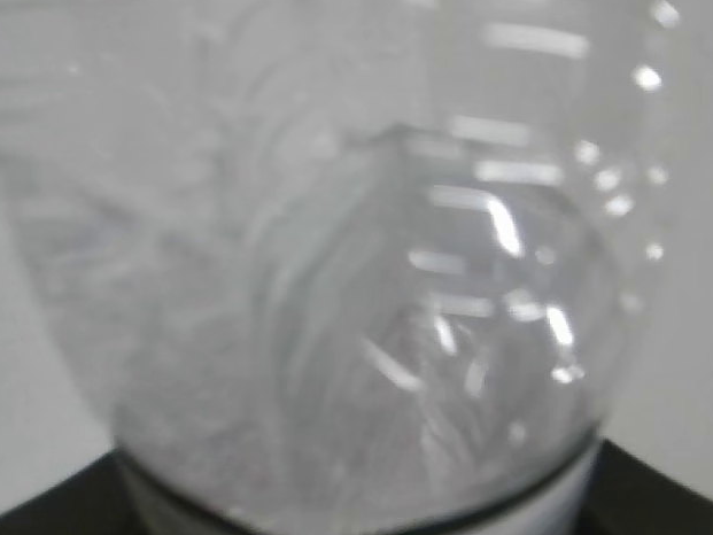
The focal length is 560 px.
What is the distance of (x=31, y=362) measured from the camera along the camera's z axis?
248 mm

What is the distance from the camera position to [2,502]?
23.8cm

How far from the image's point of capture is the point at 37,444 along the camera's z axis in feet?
0.830

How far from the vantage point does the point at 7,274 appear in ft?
0.765

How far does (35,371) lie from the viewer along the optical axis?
250 mm

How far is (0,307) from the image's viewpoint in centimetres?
23.1
